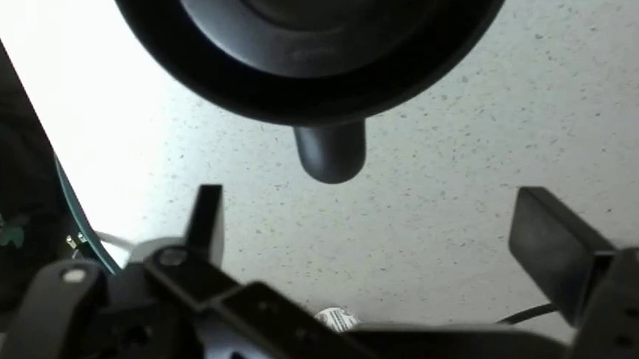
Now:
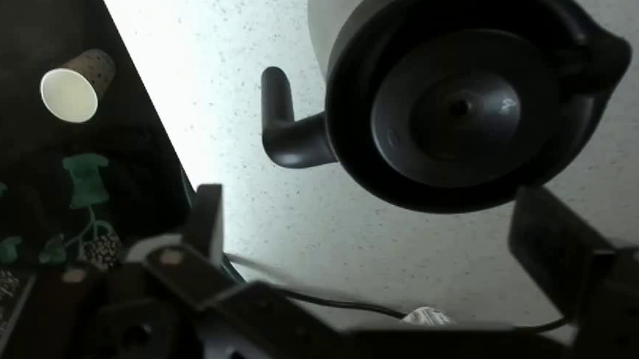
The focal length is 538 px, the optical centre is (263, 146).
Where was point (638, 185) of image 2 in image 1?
[580, 172]
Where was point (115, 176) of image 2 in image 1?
[6, 144]
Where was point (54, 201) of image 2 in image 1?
out of view
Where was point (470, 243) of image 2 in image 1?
[386, 232]
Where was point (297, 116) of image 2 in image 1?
hidden
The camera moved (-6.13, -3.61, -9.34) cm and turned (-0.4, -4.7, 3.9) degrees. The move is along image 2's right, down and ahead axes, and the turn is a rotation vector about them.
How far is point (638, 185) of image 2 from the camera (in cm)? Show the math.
Same point in image 1: (580, 172)
Lens distortion: small
Without the rotation = (580, 172) rotated by (0.4, 4.7, -3.9) degrees = (644, 145)
Shift in y = 145 - 185 = -40 px
Pixels from centre = 145 - 146 = -1 px
Depth = (focal length × move down - pixels from centre × move ahead) / shift = (538 × (-3.61) - (-1) × (-9.34)) / (-40) = (-1942.18 - 9.34) / (-40) = -1951.52 / (-40) = 48.8 cm
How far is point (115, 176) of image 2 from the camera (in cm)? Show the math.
Same point in image 1: (6, 144)
Lens distortion: small
Without the rotation = (6, 144) rotated by (0.4, 4.7, -3.9) degrees = (59, 156)
Shift in x = 59 - 115 = -56 px
Pixels from centre = 59 - 263 = -204 px
Depth = (focal length × move right - pixels from centre × move ahead) / shift = (538 × (-6.13) - (-204) × (-9.34)) / (-56) = (-3297.94 - 1905.36) / (-56) = -5203.3 / (-56) = 92.9 cm
